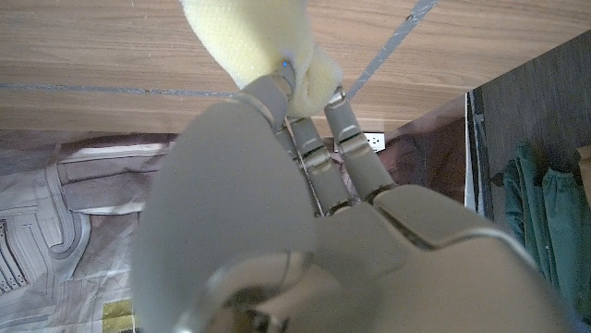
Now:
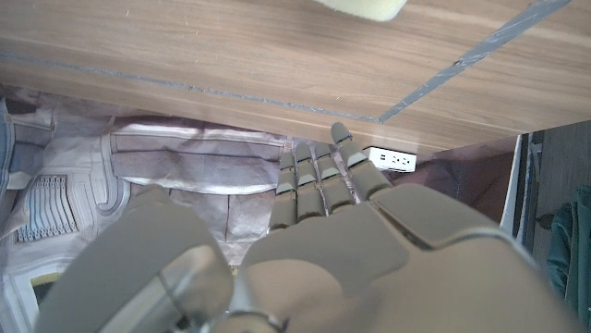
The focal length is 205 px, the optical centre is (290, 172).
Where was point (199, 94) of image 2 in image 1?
[158, 99]
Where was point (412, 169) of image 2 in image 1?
[382, 147]
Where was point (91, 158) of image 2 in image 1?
[36, 195]
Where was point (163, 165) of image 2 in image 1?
[127, 188]
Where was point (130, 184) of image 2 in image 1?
[90, 216]
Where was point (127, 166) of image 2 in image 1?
[84, 197]
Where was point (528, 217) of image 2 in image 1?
[484, 179]
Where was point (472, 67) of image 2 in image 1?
[422, 20]
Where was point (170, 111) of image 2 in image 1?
[127, 128]
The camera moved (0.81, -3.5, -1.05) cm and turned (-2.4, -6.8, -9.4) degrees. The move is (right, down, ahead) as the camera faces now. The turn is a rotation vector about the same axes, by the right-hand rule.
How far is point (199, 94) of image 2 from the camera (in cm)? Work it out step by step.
Same point in image 1: (158, 99)
Lens distortion: small, but non-square pixels can throw off triangulation
Estimated depth ≈ 43.4 cm
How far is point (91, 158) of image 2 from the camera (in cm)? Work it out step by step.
Same point in image 1: (36, 195)
Lens distortion: small
Corrected for the turn = (36, 195) rotated by (2.4, 6.8, 9.4) degrees = (90, 149)
Disparity in y = 149 − 158 = -9 px, too small to triangulate
Estimated depth ≈ 62.2 cm
